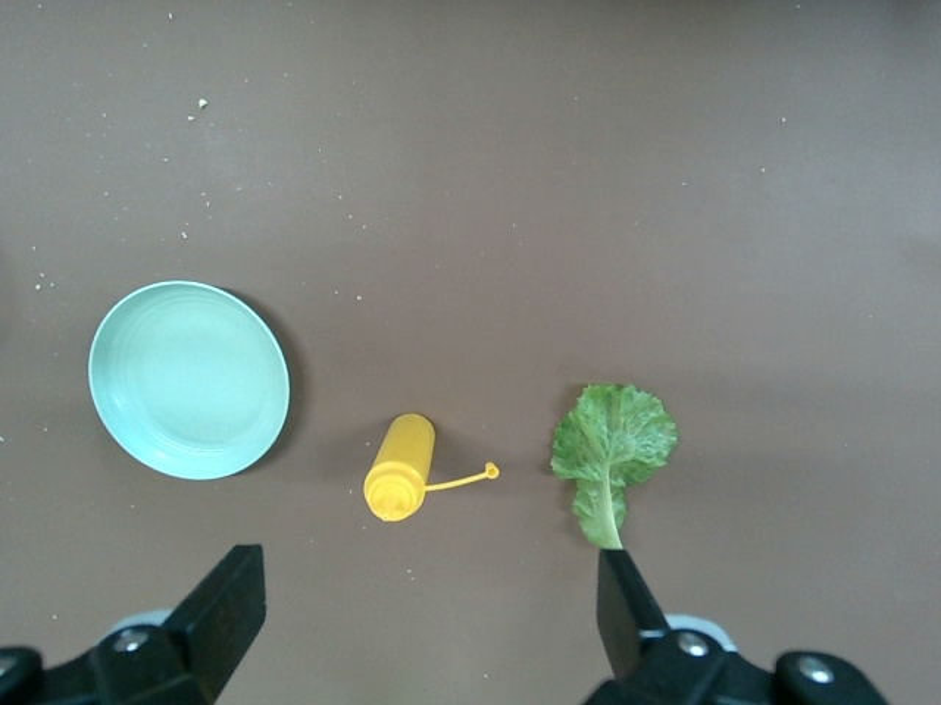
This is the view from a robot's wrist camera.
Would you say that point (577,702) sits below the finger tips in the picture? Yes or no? yes
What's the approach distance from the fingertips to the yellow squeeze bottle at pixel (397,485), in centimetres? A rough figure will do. 26 cm
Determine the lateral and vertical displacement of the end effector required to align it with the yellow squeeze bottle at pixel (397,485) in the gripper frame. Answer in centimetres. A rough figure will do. left by 4 cm, then down by 7 cm
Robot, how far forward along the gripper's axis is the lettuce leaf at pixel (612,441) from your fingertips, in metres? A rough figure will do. 0.39 m
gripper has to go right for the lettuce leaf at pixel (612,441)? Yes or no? yes
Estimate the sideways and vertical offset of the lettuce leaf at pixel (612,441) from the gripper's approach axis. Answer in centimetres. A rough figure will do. right by 15 cm, then down by 7 cm
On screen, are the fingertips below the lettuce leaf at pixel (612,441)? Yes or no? yes
